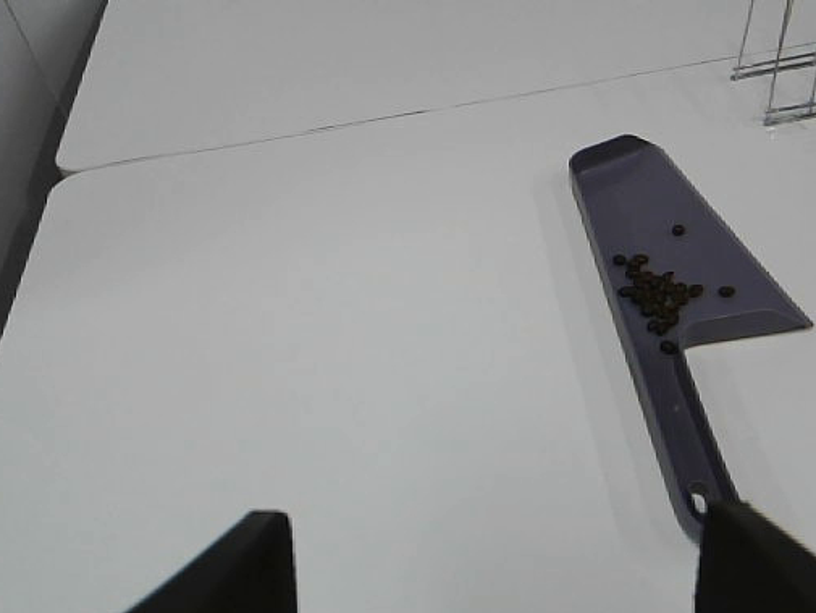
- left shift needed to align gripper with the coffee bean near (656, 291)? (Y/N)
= N
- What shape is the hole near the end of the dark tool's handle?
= The hole is an oval.
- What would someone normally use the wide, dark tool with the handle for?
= It looks like a dustpan or scoop, normally used to collect and carry small loose bits.
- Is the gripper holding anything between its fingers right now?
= No, there is nothing between the gripper's fingers.
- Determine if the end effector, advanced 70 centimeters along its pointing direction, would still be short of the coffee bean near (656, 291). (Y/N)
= N
